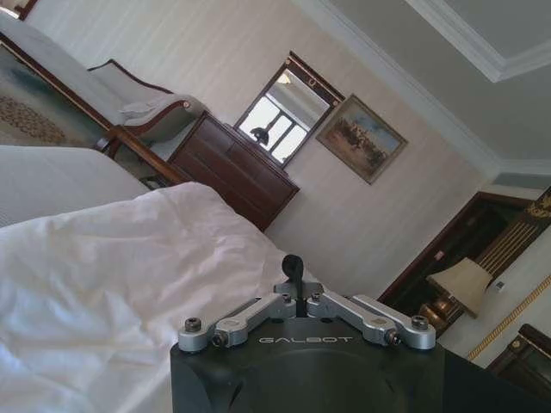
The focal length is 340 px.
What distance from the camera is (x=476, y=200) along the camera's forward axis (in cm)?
358.0

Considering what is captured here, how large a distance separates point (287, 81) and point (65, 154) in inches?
103.14

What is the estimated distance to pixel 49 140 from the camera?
238.0 centimetres

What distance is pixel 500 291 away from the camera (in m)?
2.503

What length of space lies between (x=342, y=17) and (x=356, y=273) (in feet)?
8.838

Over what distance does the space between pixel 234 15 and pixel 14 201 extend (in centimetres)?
320.7

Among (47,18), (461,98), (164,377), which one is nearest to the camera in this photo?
(164,377)

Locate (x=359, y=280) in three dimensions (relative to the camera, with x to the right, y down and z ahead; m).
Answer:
(0.933, 0.788, 3.852)

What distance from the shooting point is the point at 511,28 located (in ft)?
7.361

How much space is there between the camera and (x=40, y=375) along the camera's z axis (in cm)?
40.2

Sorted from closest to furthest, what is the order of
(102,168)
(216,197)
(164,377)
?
(164,377) < (102,168) < (216,197)

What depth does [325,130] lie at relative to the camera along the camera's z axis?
3.601 metres

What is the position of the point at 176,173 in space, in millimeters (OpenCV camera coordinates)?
(-528, -195, 1772)

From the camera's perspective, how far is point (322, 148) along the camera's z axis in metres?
3.637

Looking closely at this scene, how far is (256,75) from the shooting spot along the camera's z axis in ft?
11.520

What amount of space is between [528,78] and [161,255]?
8.996 feet

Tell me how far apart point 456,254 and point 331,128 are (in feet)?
6.213

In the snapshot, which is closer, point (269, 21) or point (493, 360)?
point (493, 360)

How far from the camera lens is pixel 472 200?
11.946 feet

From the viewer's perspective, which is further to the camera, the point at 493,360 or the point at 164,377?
the point at 493,360

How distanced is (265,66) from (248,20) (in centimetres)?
48.4

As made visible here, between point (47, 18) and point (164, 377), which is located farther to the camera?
point (47, 18)

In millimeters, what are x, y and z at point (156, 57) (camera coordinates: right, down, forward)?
(-1248, -1586, 3483)
